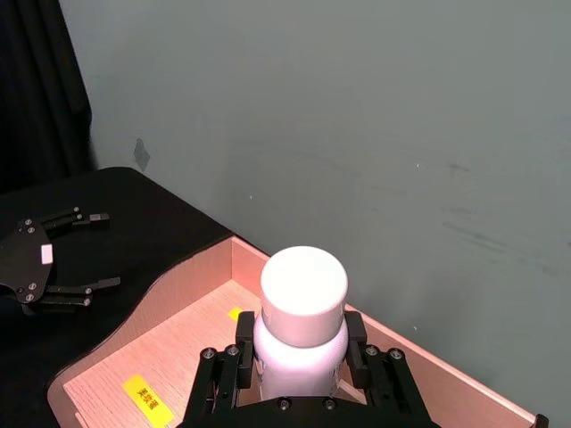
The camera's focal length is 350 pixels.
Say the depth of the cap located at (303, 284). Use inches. 5.2 inches.
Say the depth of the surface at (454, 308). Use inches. 15.0 inches.
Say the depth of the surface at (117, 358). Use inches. 11.2 inches.
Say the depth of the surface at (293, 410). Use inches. 4.0 inches.
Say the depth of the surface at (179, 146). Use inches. 25.2 inches.
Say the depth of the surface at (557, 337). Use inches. 12.6 inches.
